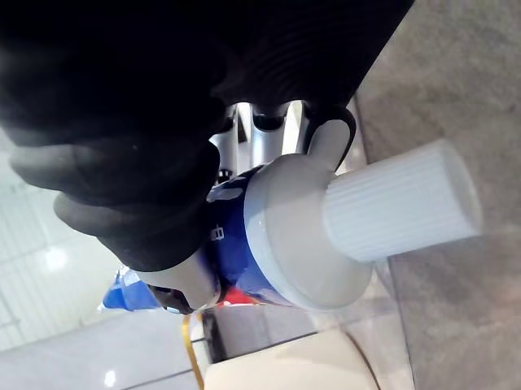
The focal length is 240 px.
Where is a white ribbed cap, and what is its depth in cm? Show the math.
Position in the image: (413, 201)
Endpoints: (388, 159), (411, 249)
Apparent size = √((411 - 388)² + (249 - 159)²) = 93 px
True size ≈ 2.6 cm
Distance from the camera = focal length · true size / apparent size = 240 · 2.6 / 93 = 6.7 cm
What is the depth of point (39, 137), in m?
0.043
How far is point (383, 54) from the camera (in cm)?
10.6
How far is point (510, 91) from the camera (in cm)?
10.9
